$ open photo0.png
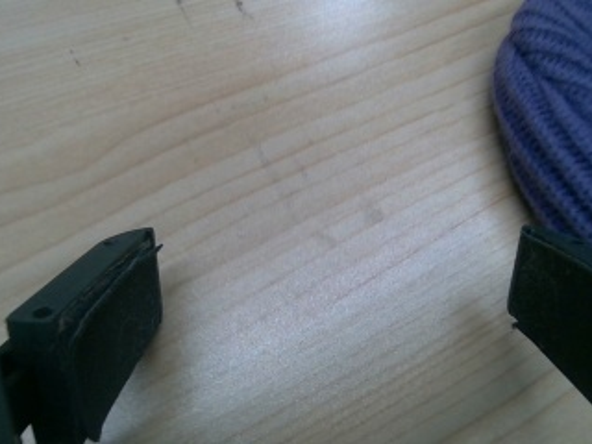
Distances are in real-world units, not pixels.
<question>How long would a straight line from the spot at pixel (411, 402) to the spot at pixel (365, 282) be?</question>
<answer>About 3.7 cm</answer>
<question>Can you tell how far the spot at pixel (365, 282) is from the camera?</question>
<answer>About 12.7 cm</answer>
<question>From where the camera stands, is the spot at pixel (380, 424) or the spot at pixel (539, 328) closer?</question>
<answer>The spot at pixel (539, 328)</answer>
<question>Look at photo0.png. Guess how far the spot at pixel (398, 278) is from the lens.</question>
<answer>About 12.8 cm</answer>
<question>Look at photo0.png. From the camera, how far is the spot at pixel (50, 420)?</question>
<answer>About 6.4 cm</answer>
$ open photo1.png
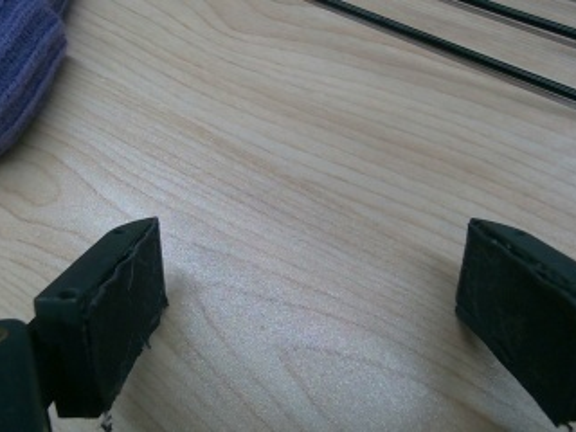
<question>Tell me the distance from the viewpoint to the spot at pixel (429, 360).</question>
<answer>About 9.6 cm</answer>
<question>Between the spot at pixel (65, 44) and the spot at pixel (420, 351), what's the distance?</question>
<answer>About 15.2 cm</answer>
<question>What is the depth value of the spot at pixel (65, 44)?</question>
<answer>About 13.7 cm</answer>
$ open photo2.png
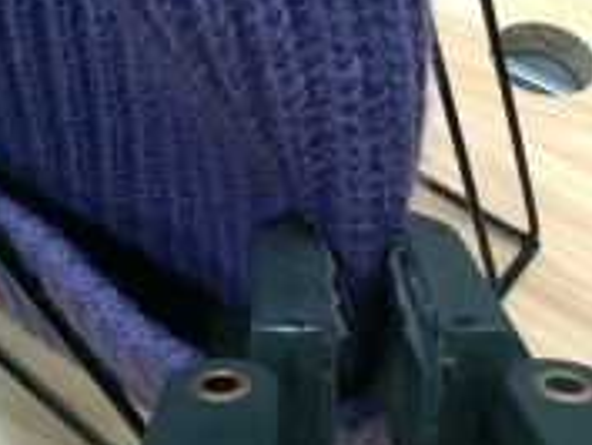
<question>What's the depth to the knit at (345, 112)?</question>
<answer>About 8.5 cm</answer>
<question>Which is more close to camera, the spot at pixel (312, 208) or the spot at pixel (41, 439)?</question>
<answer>The spot at pixel (312, 208)</answer>
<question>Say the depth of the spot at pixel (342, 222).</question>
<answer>About 9.5 cm</answer>
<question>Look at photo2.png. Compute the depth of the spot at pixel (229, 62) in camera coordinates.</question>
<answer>About 8.2 cm</answer>
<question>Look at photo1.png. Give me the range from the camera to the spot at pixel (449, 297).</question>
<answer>About 10.3 cm</answer>
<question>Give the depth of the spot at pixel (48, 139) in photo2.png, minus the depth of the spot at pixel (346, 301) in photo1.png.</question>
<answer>2.1 cm</answer>
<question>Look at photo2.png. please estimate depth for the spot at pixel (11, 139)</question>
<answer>About 13.0 cm</answer>
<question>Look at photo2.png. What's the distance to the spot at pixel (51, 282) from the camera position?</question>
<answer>About 13.3 cm</answer>
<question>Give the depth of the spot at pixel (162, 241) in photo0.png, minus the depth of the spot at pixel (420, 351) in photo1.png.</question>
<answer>2.9 cm</answer>
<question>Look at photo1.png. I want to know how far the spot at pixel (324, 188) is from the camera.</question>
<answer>About 11.9 cm</answer>
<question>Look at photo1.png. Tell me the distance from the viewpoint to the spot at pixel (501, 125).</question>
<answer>About 13.3 cm</answer>
